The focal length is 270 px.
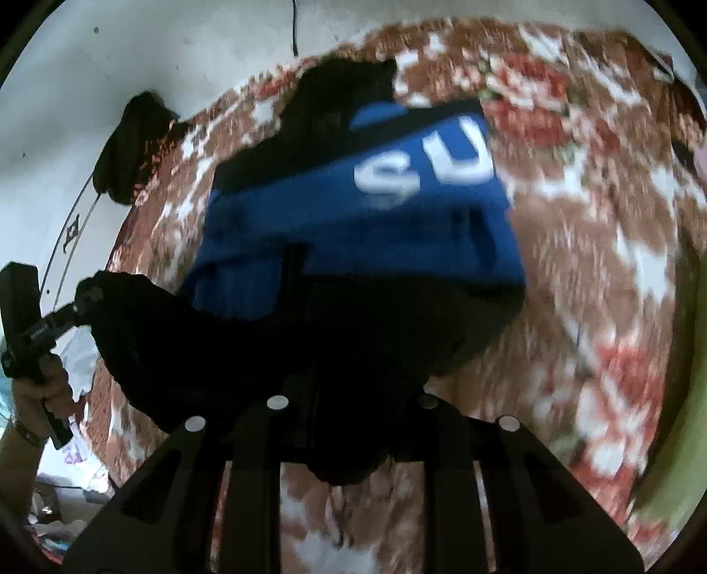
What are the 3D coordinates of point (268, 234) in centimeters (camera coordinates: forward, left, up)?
(39.9, 13.3, 7.9)

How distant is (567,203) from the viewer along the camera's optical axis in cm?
28.0

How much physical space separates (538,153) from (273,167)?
0.462 meters

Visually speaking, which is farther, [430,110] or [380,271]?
[430,110]

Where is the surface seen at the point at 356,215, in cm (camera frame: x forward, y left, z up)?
(35.2, -0.3, 9.3)

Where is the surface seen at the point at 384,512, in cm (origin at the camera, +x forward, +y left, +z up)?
(21.1, -3.2, -24.2)

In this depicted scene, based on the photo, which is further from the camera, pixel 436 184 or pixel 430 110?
pixel 430 110

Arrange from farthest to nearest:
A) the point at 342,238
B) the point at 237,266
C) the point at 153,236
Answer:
the point at 153,236, the point at 237,266, the point at 342,238

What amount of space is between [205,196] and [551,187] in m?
0.704

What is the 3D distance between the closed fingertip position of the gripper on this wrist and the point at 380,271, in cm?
19.3

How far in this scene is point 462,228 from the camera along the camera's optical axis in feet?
0.961

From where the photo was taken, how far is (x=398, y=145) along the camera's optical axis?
0.364m

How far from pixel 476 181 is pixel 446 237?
0.090 metres

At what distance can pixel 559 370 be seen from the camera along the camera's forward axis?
0.707 feet

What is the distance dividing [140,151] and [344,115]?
0.824 meters

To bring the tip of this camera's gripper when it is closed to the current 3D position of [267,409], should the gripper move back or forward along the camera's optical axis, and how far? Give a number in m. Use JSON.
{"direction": "back", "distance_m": 0.048}

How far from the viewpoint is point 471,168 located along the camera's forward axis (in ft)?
0.989

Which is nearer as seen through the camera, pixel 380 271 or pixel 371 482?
pixel 371 482

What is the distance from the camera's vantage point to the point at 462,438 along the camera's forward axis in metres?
0.065

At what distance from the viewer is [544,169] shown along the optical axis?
310 millimetres

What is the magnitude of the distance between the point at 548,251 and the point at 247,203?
467 millimetres

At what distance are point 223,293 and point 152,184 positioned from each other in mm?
762

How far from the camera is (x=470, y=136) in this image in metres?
0.313

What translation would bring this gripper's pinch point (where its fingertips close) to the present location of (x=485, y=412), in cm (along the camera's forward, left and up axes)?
(10.2, -13.3, -9.3)

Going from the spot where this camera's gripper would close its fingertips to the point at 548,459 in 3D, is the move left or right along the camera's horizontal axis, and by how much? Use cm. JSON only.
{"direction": "right", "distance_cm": 5.4}

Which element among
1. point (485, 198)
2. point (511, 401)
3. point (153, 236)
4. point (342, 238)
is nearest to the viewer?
point (511, 401)

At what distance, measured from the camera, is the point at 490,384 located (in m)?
0.241
